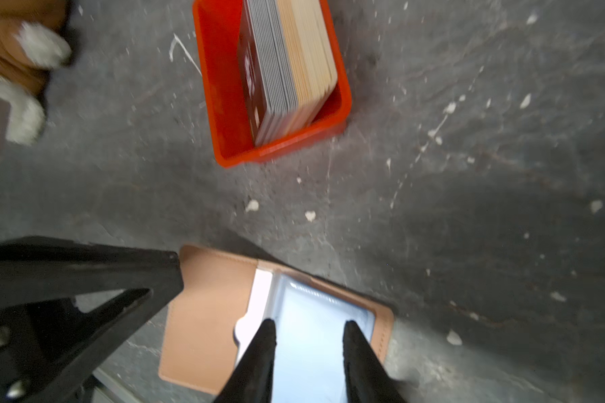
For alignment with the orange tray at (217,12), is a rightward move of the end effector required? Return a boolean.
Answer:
False
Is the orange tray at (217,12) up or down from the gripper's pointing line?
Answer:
You'd move up.
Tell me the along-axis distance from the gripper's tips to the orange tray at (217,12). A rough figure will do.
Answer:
Estimated 6 inches.
